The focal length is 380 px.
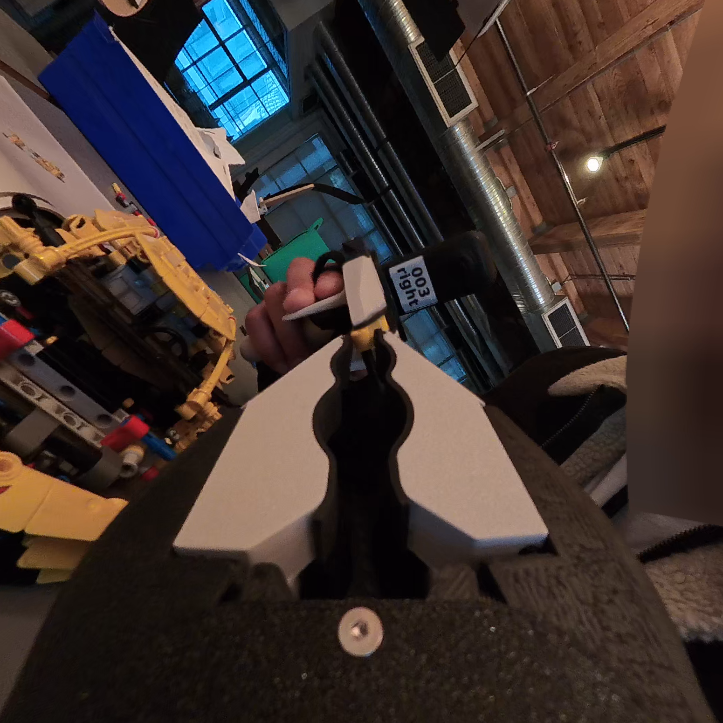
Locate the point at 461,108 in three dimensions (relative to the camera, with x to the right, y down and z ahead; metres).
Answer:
(0.877, -2.201, 3.319)

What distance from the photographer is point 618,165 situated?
10.249ft

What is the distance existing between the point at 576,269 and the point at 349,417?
480.2 centimetres

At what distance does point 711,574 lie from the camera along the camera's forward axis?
0.206m

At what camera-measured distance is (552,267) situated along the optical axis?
452.3 cm

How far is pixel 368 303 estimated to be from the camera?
0.168m

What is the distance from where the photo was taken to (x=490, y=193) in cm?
362.9

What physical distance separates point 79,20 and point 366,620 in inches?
34.07

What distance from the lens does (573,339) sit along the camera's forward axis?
4.043 m

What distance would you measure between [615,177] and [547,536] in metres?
4.162

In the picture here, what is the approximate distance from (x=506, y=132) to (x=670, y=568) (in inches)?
160.55

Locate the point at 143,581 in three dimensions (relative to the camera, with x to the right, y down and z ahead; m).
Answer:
(-0.034, 0.035, 0.059)

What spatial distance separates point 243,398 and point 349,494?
0.147 metres

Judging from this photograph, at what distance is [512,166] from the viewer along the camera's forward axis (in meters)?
4.204

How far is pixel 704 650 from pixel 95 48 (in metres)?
0.754

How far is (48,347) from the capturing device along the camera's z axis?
138mm

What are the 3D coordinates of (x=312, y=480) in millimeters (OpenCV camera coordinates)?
(-10, 24, 75)

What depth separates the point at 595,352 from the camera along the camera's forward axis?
1.439 ft
